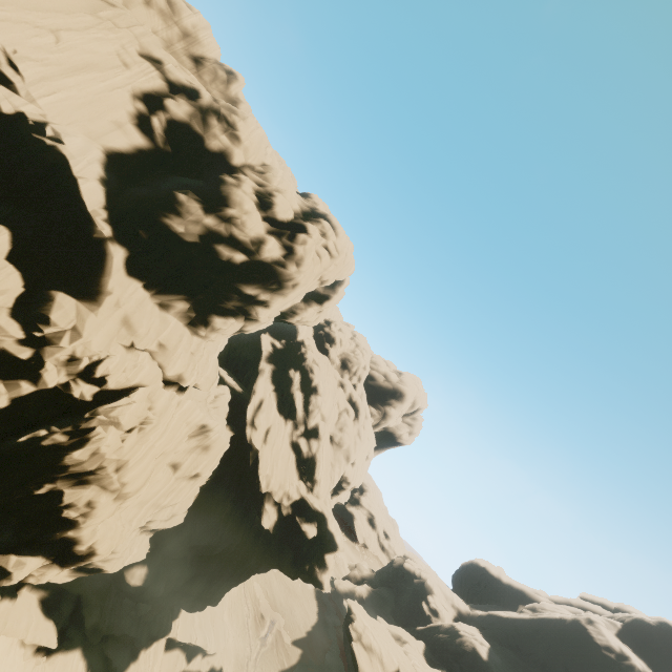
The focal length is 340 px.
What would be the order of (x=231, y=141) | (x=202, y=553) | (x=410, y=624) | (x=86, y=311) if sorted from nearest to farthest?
(x=86, y=311) < (x=231, y=141) < (x=202, y=553) < (x=410, y=624)

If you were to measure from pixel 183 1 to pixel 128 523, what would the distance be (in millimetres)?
45497

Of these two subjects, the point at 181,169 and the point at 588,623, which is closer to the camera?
the point at 181,169

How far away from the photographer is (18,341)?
17.7m

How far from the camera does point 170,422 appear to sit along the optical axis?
2320 cm

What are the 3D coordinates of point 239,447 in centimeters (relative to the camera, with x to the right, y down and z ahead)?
(-1073, 1249, 3753)

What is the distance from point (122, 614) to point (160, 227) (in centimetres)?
3488

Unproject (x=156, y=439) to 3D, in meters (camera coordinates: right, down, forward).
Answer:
(-11.73, 6.78, 22.02)

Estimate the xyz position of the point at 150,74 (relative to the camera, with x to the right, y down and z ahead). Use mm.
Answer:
(-14599, -20637, 26469)

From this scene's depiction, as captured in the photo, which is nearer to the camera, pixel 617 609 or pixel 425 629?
pixel 425 629

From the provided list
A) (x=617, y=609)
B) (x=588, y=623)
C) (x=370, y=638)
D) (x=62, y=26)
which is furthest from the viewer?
(x=617, y=609)

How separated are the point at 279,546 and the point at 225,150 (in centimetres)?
3989

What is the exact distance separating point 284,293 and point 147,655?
37.4 metres

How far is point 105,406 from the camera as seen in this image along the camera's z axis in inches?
751

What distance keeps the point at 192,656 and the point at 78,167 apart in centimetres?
4924

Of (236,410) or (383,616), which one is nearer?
(236,410)

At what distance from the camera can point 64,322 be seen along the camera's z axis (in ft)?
61.8

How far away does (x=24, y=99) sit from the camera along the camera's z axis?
1986cm

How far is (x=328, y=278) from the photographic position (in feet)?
106

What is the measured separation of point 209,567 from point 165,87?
4464 cm

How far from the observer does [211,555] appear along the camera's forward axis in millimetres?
35031

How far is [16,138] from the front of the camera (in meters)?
19.3

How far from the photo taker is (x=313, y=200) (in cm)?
3547
